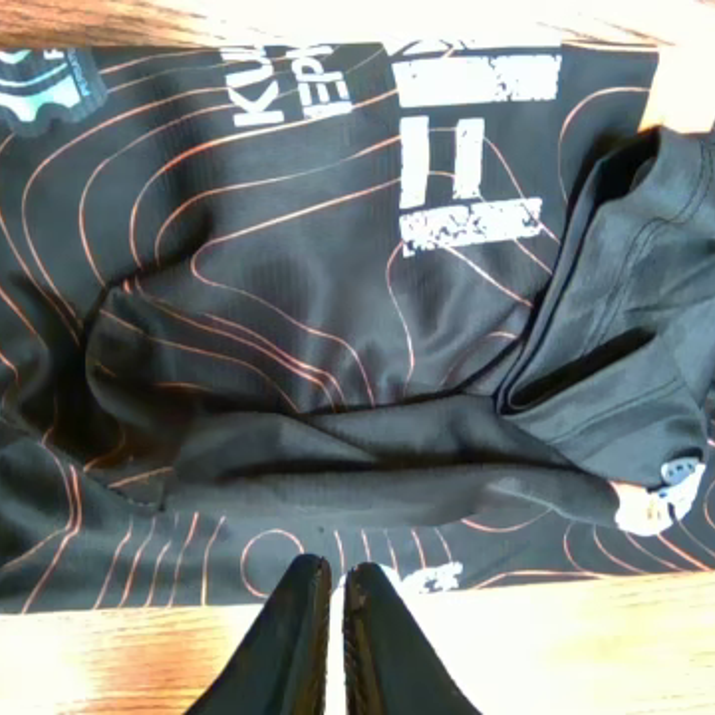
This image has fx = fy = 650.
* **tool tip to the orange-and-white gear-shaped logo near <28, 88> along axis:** 9.8 cm
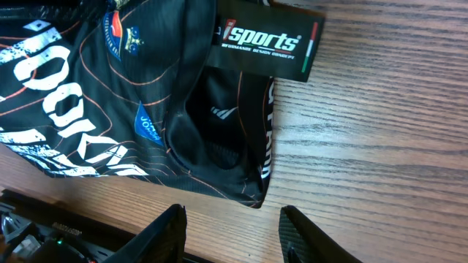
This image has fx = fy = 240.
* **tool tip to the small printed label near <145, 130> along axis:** 6.1 cm
